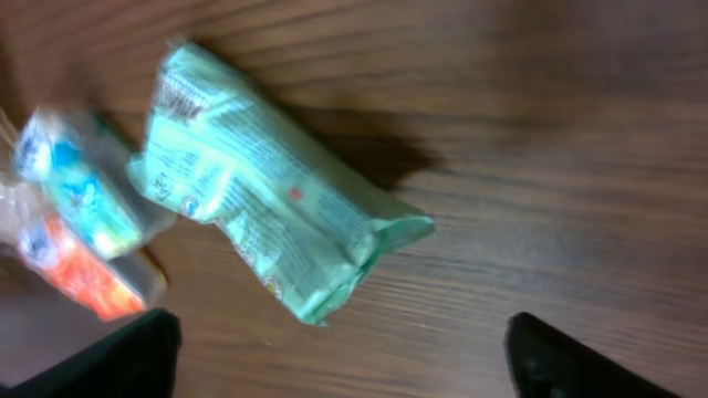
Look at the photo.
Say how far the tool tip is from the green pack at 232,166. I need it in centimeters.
about 8 centimeters
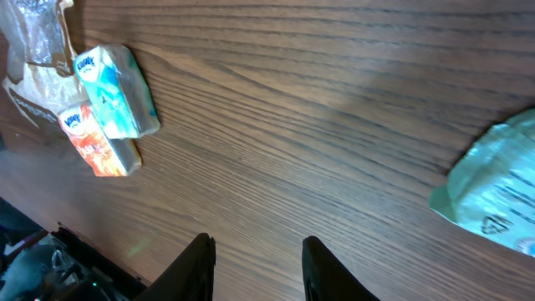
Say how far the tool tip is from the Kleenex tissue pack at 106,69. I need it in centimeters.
about 19 centimeters
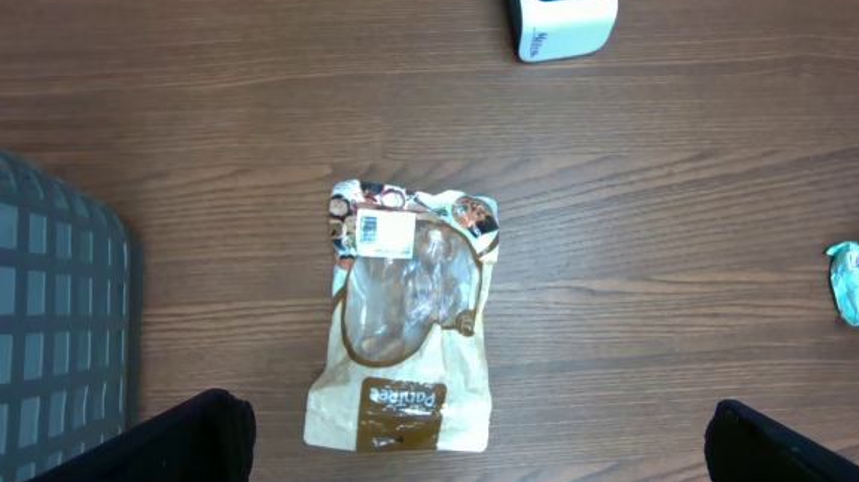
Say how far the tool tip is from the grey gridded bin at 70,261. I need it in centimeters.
about 35 centimeters
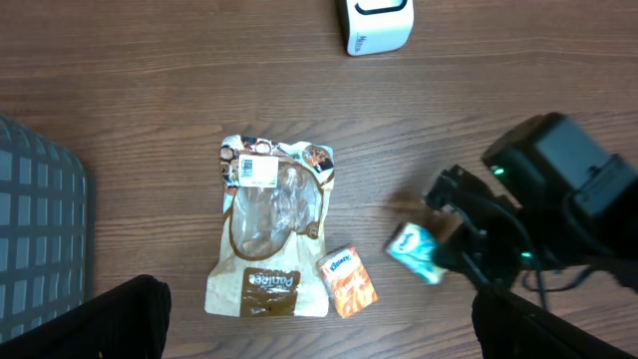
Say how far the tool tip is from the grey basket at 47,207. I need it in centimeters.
about 34 centimeters
